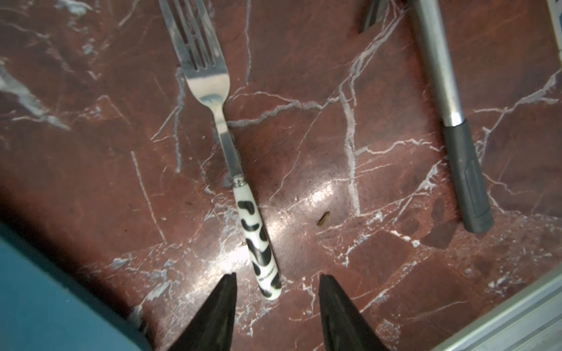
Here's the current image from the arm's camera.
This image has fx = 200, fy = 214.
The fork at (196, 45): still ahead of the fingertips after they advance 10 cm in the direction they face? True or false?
False
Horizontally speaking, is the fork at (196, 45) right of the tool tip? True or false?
False
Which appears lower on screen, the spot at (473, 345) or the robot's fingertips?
The spot at (473, 345)
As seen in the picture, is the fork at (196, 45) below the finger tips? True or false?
False
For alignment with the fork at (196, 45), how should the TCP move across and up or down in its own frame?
4.5 cm to the left / 9.8 cm up
